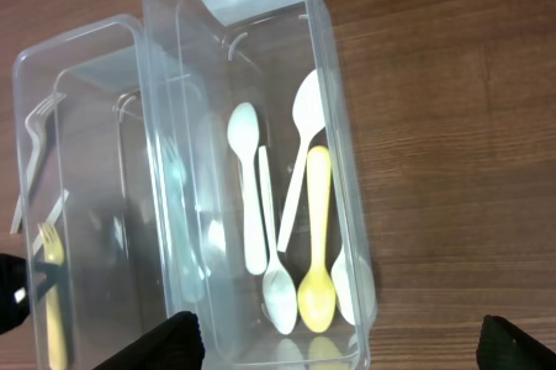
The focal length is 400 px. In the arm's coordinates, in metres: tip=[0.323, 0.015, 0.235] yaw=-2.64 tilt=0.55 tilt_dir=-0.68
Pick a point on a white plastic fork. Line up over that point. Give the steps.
White plastic fork: at (40, 114)
Spot straight below the gripper: (409, 250)
Gap right in the image ≈ -0.312 m
Gap up in the image ≈ 0.117 m
Image right, in the arm's axes = (cos(yaw), sin(yaw)) = (cos(-2.64), sin(-2.64)) = (-0.877, -0.481)
Image up, in the arm's axes = (-sin(yaw), cos(yaw)) = (0.481, -0.877)
Move = gap right × image right + gap up × image up = -0.312 × (-0.877, -0.481) + 0.117 × (0.481, -0.877) = (0.330, 0.047) m
Target = tip + move = (0.323, 0.015) + (0.330, 0.047) = (0.653, 0.062) m
Length of the move = √(0.330² + 0.047²) = 0.333 m
Already lined up (within 0.02 m)? 0.333 ≥ 0.02, so no
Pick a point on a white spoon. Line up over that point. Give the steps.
White spoon: at (242, 126)
Spot straight below the gripper: (409, 250)
Gap right in the image ≈ -0.153 m
Gap up in the image ≈ 0.112 m
Image right, in the arm's axes = (cos(yaw), sin(yaw)) = (cos(-2.64), sin(-2.64)) = (-0.877, -0.481)
Image up, in the arm's axes = (-sin(yaw), cos(yaw)) = (0.481, -0.877)
Move = gap right × image right + gap up × image up = -0.153 × (-0.877, -0.481) + 0.112 × (0.481, -0.877) = (0.188, -0.025) m
Target = tip + move = (0.323, 0.015) + (0.188, -0.025) = (0.511, -0.010) m
Length of the move = √(0.188² + (-0.025)²) = 0.190 m
Already lined up (within 0.02 m)? 0.190 ≥ 0.02, so no
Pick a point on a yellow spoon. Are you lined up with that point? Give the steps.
Yellow spoon: at (316, 297)
Spot straight below the gripper: (409, 250)
Gap right in the image ≈ -0.078 m
Gap up in the image ≈ -0.040 m
Image right, in the arm's axes = (cos(yaw), sin(yaw)) = (cos(-2.64), sin(-2.64)) = (-0.877, -0.481)
Image up, in the arm's axes = (-sin(yaw), cos(yaw)) = (0.481, -0.877)
Move = gap right × image right + gap up × image up = -0.078 × (-0.877, -0.481) + (-0.040) × (0.481, -0.877) = (0.049, 0.073) m
Target = tip + move = (0.323, 0.015) + (0.049, 0.073) = (0.372, 0.088) m
Length of the move = √(0.049² + 0.073²) = 0.088 m
Lined up (within 0.02 m)? 0.088 ≥ 0.02, so no
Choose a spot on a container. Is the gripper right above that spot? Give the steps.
Container: at (136, 188)
Spot straight below the gripper: (409, 250)
Gap right in the image ≈ -0.279 m
Gap up in the image ≈ 0.057 m
Image right, in the arm's axes = (cos(yaw), sin(yaw)) = (cos(-2.64), sin(-2.64)) = (-0.877, -0.481)
Image up, in the arm's axes = (-sin(yaw), cos(yaw)) = (0.481, -0.877)
Move = gap right × image right + gap up × image up = -0.279 × (-0.877, -0.481) + 0.057 × (0.481, -0.877) = (0.272, 0.084) m
Target = tip + move = (0.323, 0.015) + (0.272, 0.084) = (0.595, 0.099) m
Length of the move = √(0.272² + 0.084²) = 0.285 m
Lined up (within 0.02 m)? 0.285 ≥ 0.02, so no
